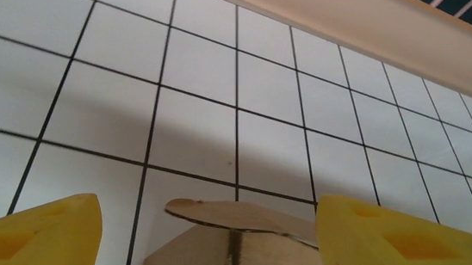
Seen from the hand camera, aiming at the cardboard at (242,246) calls for a shift down.
Aligning the TCP with the cardboard at (242,246) requires a shift to the right.
Along the camera's viewing axis, the cardboard at (242,246) is 158 mm out.
